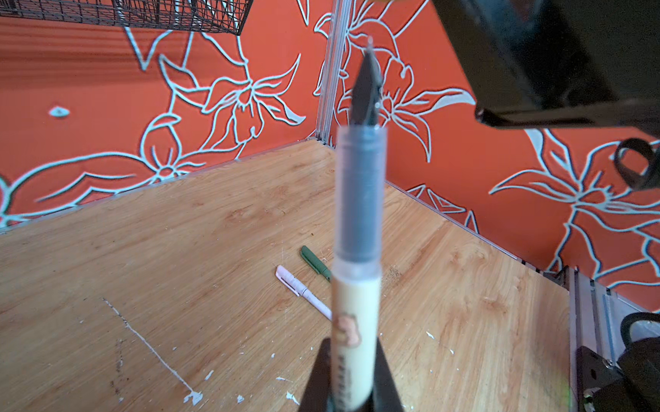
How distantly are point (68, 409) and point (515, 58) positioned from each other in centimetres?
41.1

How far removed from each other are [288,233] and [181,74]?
33.8 cm

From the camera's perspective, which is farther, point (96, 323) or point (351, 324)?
point (96, 323)

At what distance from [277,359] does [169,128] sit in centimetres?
44.9

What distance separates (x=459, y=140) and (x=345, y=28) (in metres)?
0.412

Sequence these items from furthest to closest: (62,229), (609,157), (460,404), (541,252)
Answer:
1. (541,252)
2. (609,157)
3. (62,229)
4. (460,404)

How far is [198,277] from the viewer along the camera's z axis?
380 millimetres

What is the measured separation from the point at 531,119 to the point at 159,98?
570mm

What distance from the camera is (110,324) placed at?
318 millimetres

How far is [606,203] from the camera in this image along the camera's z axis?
466 mm

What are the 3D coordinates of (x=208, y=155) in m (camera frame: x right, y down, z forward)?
(-0.275, -0.109, 0.604)

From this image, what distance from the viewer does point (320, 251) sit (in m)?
0.456

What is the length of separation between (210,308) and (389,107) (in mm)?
599

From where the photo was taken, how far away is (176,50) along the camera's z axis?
0.465 m

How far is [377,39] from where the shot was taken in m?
0.644

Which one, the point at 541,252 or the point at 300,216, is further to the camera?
the point at 541,252

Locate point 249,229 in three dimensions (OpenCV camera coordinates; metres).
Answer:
(-0.141, 0.039, 0.468)

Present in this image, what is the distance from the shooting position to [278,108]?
0.692 meters

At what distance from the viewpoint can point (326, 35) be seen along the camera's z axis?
69.5cm

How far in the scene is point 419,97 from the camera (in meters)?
0.627

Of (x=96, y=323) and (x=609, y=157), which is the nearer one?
(x=96, y=323)

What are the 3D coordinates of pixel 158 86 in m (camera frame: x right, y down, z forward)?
(-0.301, -0.198, 0.471)

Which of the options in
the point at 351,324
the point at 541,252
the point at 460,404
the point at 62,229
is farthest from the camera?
the point at 541,252
